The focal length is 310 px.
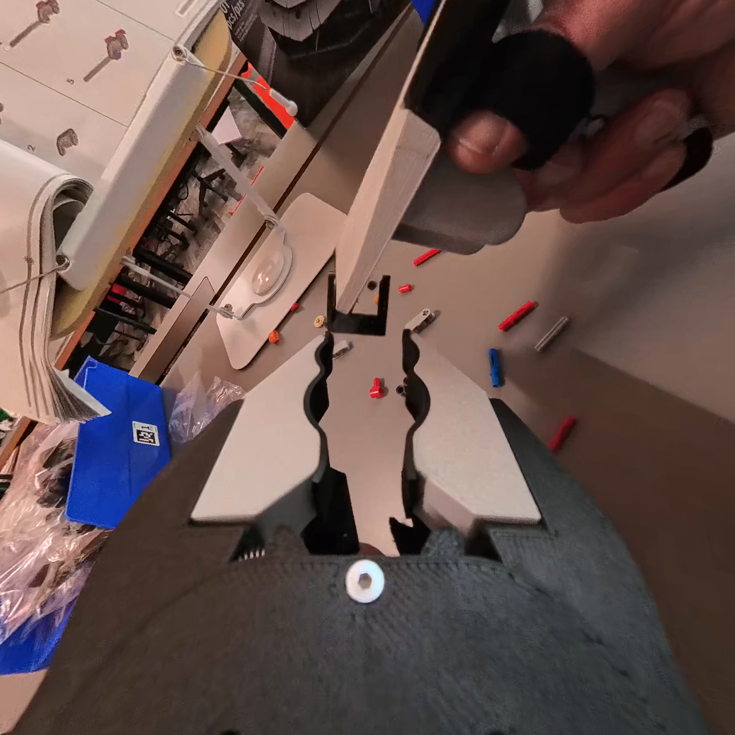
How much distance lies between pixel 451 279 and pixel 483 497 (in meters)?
0.196

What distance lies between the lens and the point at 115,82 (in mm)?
249

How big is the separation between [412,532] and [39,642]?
45.2 cm

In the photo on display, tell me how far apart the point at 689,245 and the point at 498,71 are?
14.1cm

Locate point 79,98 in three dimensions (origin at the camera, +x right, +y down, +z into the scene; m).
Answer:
(-0.232, -0.216, 0.248)

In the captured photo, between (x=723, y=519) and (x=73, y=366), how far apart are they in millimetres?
2330

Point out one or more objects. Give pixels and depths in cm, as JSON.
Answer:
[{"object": "red pin", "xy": [376, 387], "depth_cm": 23.2}, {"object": "blue pin", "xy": [494, 366], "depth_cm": 18.6}, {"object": "grey table", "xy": [597, 397], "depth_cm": 15.4}, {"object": "blue bin", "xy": [115, 441], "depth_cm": 36.3}, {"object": "open instruction booklet", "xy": [59, 119], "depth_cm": 24.7}]

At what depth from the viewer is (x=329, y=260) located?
34.4 centimetres

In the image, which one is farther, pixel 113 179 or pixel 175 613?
pixel 113 179

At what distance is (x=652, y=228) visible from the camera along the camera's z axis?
16.4 centimetres

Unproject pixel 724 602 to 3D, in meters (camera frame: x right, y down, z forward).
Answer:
(0.129, 0.085, 0.111)

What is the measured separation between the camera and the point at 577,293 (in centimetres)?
17.6

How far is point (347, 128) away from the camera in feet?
1.396

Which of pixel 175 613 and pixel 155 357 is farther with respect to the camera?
pixel 155 357

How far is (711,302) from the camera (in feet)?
0.462

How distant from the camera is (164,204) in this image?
5.384 feet

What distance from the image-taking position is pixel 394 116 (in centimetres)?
9.1

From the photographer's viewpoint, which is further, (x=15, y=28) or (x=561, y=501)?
(x=15, y=28)
